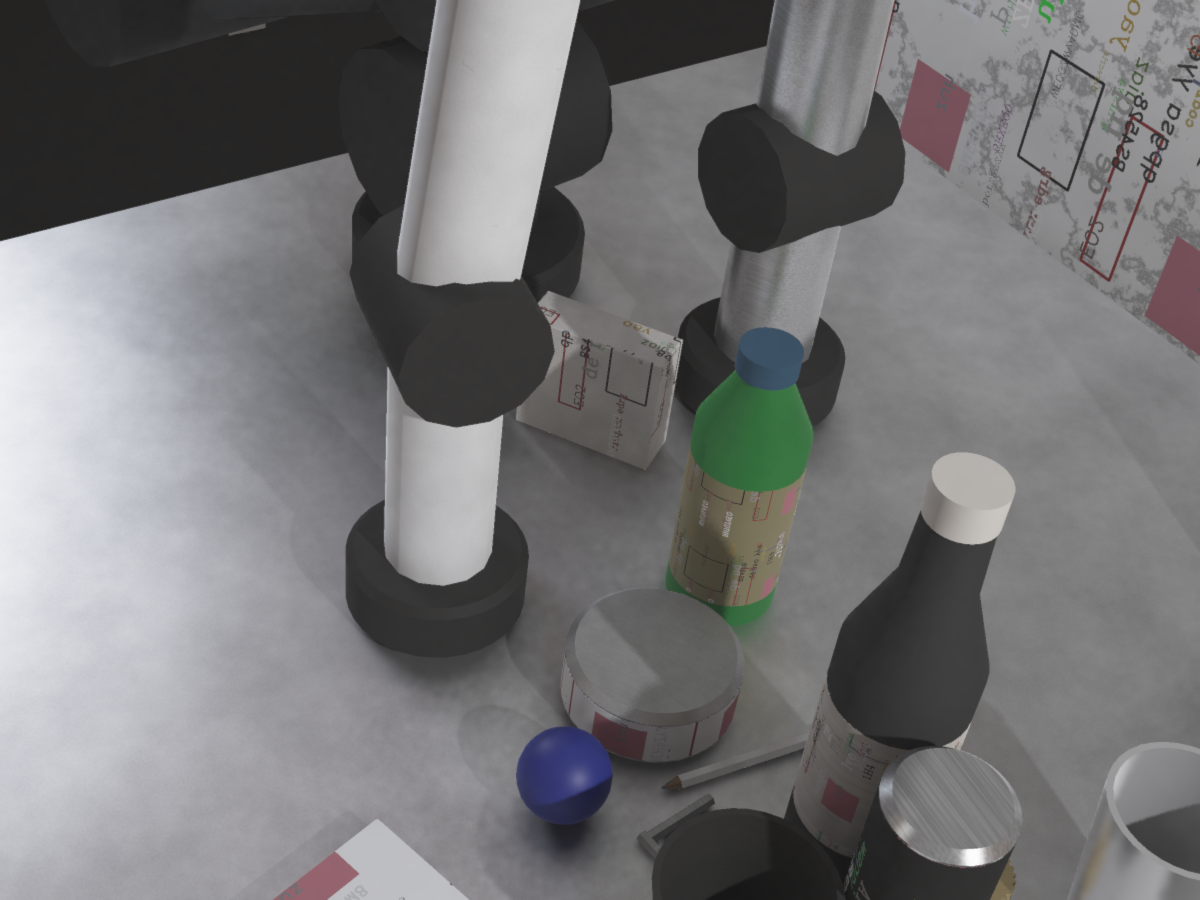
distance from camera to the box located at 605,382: 89.1 cm.
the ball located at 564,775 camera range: 71.0 cm.
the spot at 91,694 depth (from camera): 76.4 cm.
